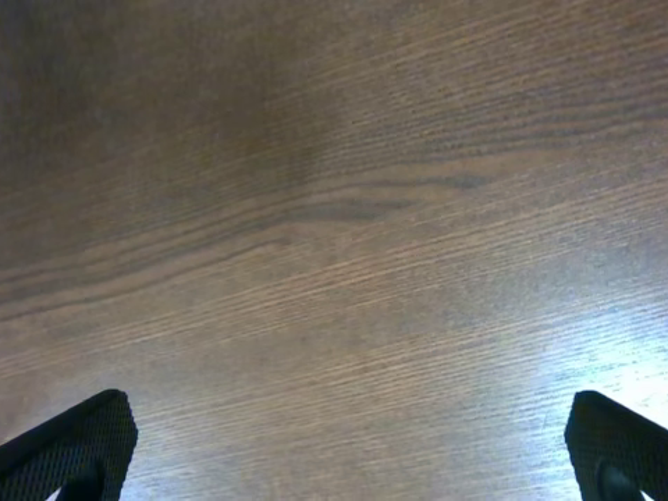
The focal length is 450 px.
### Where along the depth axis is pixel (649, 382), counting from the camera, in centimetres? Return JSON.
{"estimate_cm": 21.0}

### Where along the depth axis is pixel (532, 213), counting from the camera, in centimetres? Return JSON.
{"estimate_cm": 21.1}

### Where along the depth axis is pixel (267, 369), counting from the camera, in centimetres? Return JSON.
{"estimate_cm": 24.0}

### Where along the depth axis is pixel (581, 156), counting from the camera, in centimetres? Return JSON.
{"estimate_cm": 20.5}

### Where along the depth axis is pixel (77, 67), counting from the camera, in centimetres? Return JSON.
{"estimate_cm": 23.9}

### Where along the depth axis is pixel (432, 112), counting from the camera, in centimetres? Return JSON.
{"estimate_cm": 21.3}

